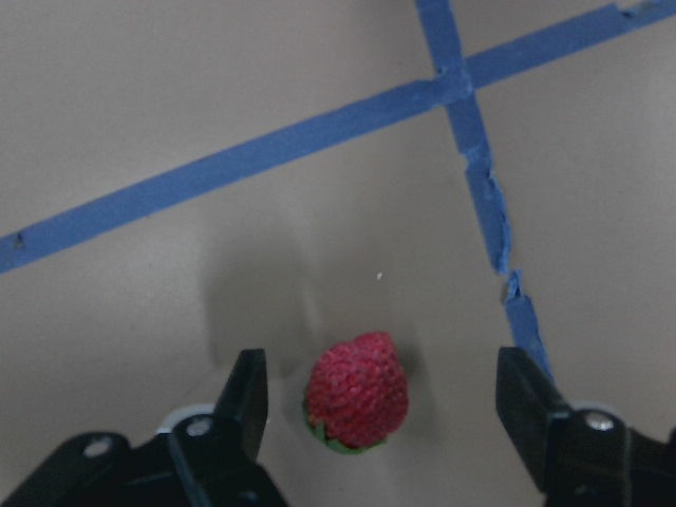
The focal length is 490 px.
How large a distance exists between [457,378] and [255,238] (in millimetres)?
84

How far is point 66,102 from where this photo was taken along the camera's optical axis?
5.51 inches

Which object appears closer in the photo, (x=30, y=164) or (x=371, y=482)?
(x=30, y=164)

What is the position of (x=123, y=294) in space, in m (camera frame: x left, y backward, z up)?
(0.069, -0.153, -0.013)

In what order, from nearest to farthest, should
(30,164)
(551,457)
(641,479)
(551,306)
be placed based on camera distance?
1. (641,479)
2. (551,457)
3. (30,164)
4. (551,306)

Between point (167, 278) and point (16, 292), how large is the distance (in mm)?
45

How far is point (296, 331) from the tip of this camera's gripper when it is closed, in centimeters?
3.1

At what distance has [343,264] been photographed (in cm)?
15.8

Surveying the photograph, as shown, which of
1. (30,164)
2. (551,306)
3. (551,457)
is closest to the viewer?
(551,457)

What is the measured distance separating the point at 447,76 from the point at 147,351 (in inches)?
4.98

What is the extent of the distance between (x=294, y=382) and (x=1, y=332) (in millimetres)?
92

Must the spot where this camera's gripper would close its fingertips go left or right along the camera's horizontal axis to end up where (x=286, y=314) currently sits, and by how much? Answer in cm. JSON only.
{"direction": "left", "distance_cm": 3.1}

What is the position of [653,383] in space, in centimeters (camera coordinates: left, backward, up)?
(-11.1, -17.9, -4.8)

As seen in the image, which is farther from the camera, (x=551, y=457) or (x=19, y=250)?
(x=19, y=250)

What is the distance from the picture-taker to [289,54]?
0.470 feet

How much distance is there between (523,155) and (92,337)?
14.7 centimetres

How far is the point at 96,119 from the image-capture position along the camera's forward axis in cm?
14.2

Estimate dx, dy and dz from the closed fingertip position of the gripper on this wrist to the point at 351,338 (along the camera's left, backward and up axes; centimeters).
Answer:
(1.0, -0.4, 1.0)

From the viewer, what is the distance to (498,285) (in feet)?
0.540

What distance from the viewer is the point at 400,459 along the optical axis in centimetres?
17.5

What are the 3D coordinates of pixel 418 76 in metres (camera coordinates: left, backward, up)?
(-0.022, -0.148, 0.053)

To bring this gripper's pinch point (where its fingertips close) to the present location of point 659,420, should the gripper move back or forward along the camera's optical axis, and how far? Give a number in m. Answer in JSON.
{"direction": "forward", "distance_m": 0.023}

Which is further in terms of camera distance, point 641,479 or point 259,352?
point 259,352

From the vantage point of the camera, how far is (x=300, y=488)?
17.3cm

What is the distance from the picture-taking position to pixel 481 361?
170 mm

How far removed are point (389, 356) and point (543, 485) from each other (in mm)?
49

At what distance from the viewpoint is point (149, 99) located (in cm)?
14.2
